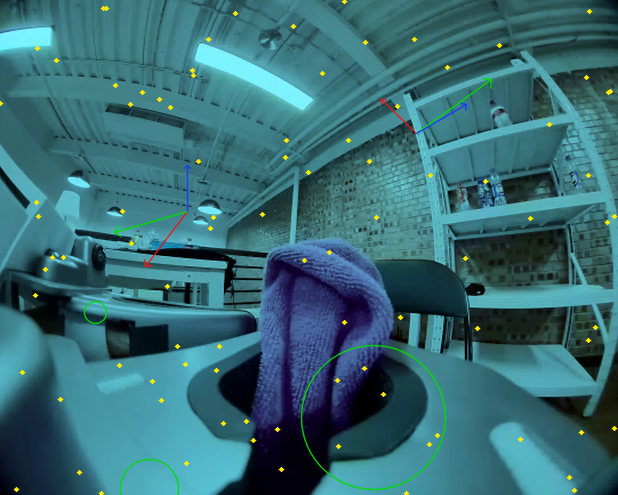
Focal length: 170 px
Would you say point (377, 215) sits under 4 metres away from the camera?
Yes.
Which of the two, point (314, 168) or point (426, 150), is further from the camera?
Point (314, 168).
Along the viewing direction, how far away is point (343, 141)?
2.28 metres.
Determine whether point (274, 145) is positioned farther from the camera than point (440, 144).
Yes.
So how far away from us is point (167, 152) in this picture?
2.68 metres.
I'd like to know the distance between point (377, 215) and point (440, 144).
0.96 metres.
